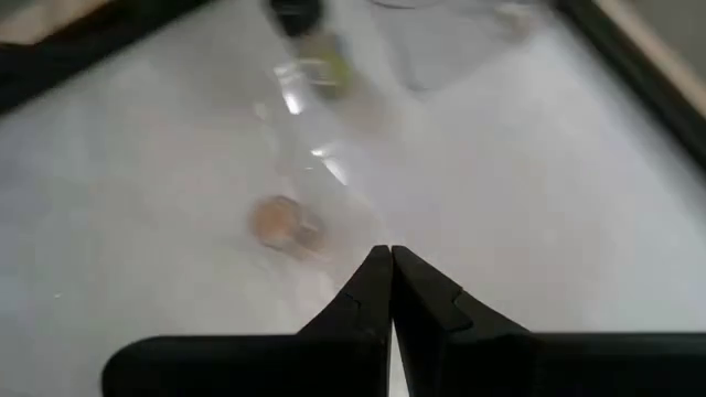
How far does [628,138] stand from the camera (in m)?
0.268

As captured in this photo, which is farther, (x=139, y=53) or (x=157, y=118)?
(x=139, y=53)

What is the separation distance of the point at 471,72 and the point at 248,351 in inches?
13.05

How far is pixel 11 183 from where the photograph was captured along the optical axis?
0.422 metres

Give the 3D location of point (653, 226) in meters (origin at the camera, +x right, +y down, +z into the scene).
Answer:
(0.208, 0.019, 0.247)

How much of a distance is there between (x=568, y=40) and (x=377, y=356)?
359mm

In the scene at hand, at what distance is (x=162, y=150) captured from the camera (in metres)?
0.379

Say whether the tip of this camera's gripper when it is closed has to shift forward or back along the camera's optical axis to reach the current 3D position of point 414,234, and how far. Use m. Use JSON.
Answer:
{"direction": "forward", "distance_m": 0.178}

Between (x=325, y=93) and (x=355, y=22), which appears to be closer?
(x=325, y=93)

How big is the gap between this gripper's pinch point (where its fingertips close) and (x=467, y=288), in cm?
17.8

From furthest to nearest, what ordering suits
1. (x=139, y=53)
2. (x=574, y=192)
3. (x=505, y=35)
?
(x=139, y=53) → (x=505, y=35) → (x=574, y=192)

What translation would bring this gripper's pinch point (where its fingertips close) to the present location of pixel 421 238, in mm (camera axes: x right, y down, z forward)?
(42, 13, 175)

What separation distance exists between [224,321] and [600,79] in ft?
1.217

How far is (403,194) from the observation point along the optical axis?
11.76 inches

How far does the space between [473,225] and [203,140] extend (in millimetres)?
279

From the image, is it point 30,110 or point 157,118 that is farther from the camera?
point 30,110

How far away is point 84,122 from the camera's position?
0.424 metres

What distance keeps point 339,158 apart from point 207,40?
0.772 ft

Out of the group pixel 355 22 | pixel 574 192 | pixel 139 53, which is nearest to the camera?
pixel 574 192

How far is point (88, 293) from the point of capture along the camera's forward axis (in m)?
0.346

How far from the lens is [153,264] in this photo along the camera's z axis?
33.9 centimetres

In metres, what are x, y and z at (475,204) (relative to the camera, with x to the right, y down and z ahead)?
(0.095, 0.004, 0.282)

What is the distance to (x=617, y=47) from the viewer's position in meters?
0.279

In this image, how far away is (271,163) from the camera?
1.117ft

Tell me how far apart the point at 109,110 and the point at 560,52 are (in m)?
0.482

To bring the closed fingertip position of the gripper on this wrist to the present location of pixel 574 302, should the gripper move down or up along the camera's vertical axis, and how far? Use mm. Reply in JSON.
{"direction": "down", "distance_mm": 53}

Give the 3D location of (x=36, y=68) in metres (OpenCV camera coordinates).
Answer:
(-0.390, -0.160, 0.432)
